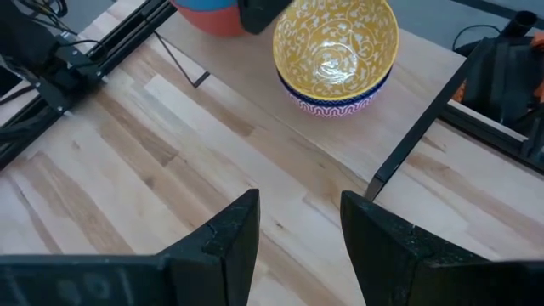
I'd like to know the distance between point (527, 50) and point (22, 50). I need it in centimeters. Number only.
120.1

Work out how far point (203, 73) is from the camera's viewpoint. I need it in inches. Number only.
22.9

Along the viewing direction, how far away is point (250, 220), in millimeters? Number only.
88

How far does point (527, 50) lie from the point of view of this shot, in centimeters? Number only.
77.4

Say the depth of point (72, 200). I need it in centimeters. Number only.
51.3

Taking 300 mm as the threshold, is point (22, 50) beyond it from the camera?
yes

